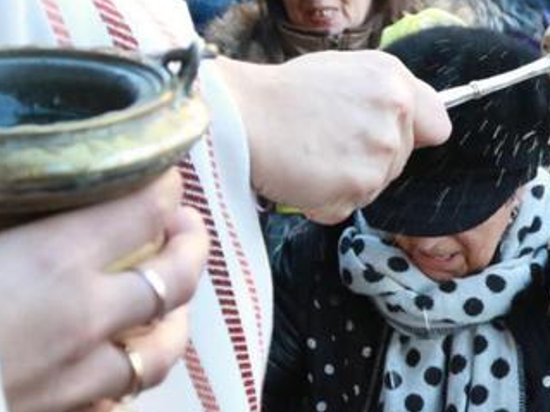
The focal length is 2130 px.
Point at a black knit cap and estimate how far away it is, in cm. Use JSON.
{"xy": [475, 135], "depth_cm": 196.0}
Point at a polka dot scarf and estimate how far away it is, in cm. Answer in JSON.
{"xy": [447, 409], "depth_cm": 204.7}
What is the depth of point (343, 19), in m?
2.615
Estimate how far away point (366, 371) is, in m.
2.076
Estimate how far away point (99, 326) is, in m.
1.202
